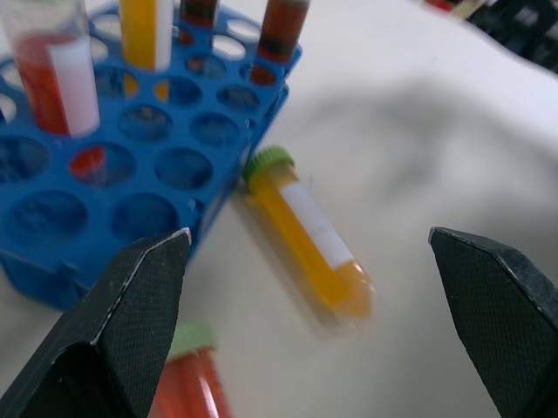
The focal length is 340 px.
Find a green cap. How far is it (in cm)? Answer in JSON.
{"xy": [272, 156], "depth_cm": 21.4}
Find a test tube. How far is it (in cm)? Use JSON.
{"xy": [45, 30], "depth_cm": 12.2}
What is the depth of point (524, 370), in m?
0.06
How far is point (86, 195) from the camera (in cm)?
14.7
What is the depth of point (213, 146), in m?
0.19
